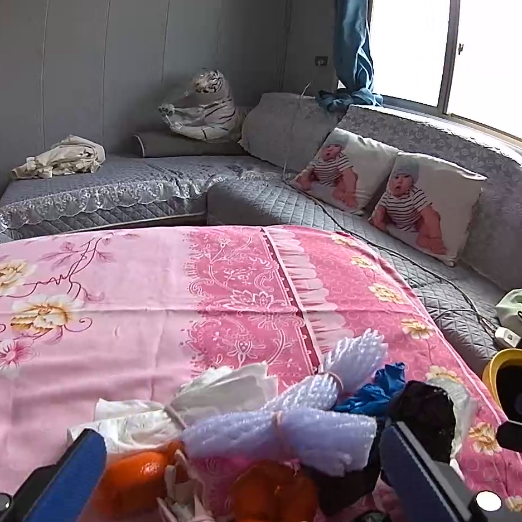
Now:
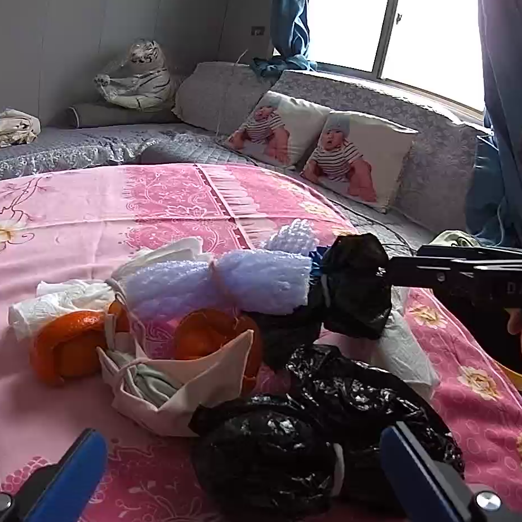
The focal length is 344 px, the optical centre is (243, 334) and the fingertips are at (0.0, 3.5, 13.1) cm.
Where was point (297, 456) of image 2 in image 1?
out of view
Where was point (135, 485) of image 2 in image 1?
out of view
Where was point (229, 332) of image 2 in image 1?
[288, 483]
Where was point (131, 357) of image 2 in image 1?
[190, 513]
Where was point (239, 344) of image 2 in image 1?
out of view
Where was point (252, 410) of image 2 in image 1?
out of view
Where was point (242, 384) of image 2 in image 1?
out of view
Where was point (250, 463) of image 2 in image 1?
out of view
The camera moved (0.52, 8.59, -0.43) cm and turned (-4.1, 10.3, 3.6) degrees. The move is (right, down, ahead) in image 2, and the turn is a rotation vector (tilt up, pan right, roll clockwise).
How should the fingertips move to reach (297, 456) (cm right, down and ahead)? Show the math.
Same point in image 1: out of view, so can't triangulate
Depth by eye ~ 13.7 cm
Right of the camera ~ 2.3 cm
Down from the camera ~ 5.2 cm
Offset = (right, down, depth) - fingertips = (2.3, 5.2, 13.7) - (0.0, 3.5, 13.1) = (2.3, 1.7, 0.6) cm
Is that point where the fingertips would close? maybe
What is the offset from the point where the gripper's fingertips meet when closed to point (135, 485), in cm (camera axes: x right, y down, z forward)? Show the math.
Same point in image 1: out of view, so can't triangulate
Depth by eye ~ 15.6 cm
Right of the camera ~ -5.4 cm
Down from the camera ~ 7.7 cm
Offset = (right, down, depth) - fingertips = (-5.4, 7.7, 15.6) - (0.0, 3.5, 13.1) = (-5.4, 4.2, 2.5) cm
Is that point where the fingertips would close? no
